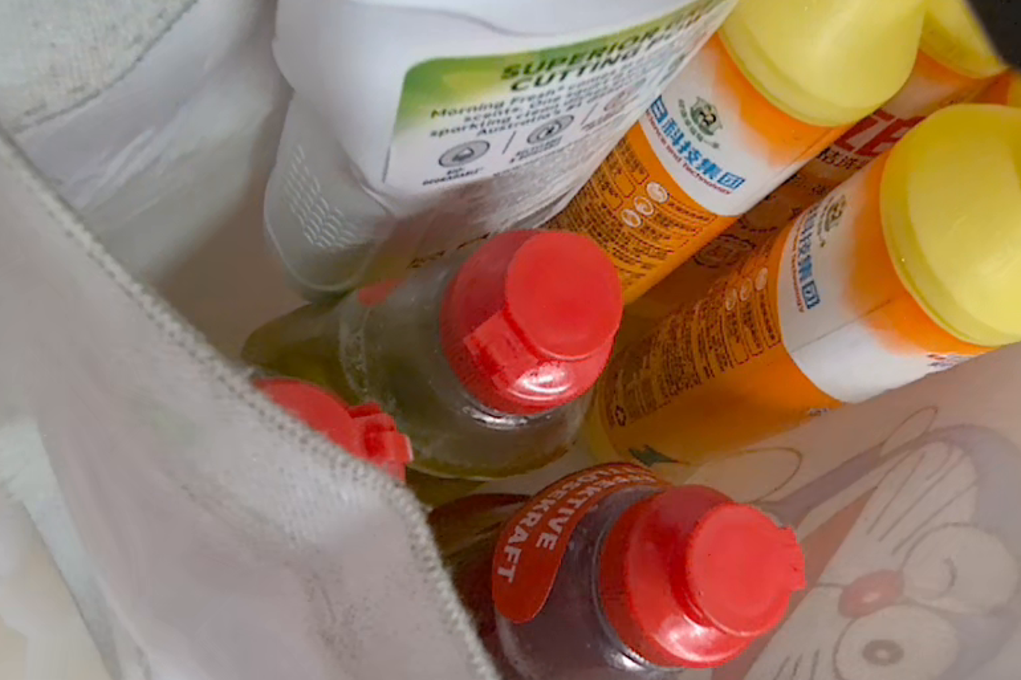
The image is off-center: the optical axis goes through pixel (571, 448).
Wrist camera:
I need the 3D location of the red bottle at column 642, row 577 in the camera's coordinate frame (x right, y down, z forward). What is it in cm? (1.0, 2.5, 15.7)
